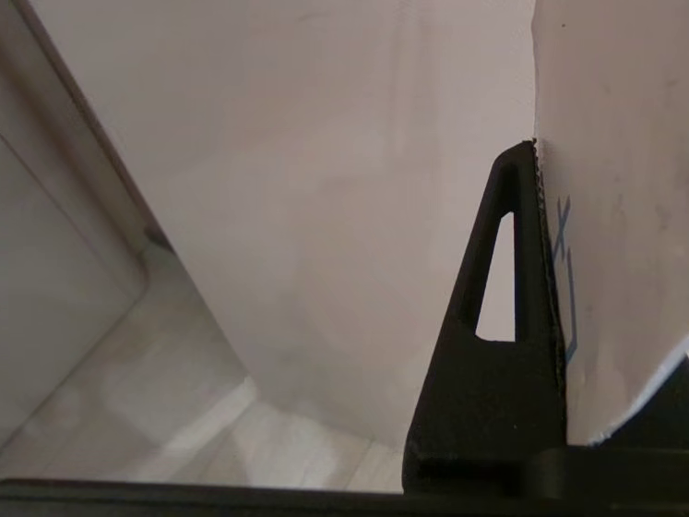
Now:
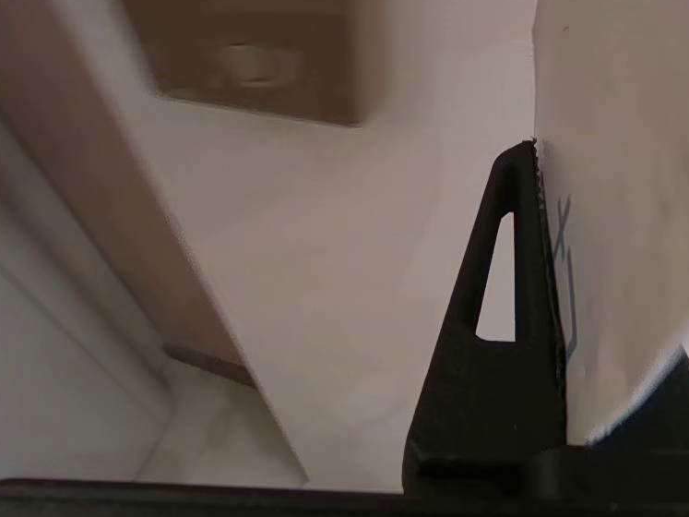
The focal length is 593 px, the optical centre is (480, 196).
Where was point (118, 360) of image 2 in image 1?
[92, 228]
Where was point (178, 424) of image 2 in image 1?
[147, 302]
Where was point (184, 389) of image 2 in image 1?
[159, 272]
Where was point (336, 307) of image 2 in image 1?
[184, 143]
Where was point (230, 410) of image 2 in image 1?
[195, 298]
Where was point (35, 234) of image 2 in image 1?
[16, 91]
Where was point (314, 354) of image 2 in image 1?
[185, 198]
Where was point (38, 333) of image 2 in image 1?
[12, 182]
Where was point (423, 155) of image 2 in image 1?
out of view
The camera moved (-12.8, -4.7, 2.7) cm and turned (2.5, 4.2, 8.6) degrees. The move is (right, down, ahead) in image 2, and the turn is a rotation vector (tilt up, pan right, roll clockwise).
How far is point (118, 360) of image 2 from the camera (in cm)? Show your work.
Match in image 1: (92, 228)
Lens distortion: small
Without the rotation = (92, 228) rotated by (-2.5, -4.2, -8.6) degrees = (36, 321)
Disparity in x = 36 - 118 = -82 px
Pixels from centre = 36 - 480 = -444 px
Depth = (focal length * move right - pixels from centre * move ahead) / disparity = (593 * (-12.8) - (-444) * 2.7) / (-82) = (-7590.4 - (-1198.8)) / (-82) = -6391.6 / (-82) = 77.9 cm
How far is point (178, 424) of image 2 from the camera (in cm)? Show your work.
Match in image 1: (147, 302)
Lens distortion: small
Without the rotation = (147, 302) rotated by (-2.5, -4.2, -8.6) degrees = (106, 389)
Disparity in x = 106 - 178 = -72 px
Pixels from centre = 106 - 480 = -374 px
Depth = (focal length * move right - pixels from centre * move ahead) / disparity = (593 * (-12.8) - (-374) * 2.7) / (-72) = (-7590.4 - (-1009.8)) / (-72) = -6580.6 / (-72) = 91.4 cm
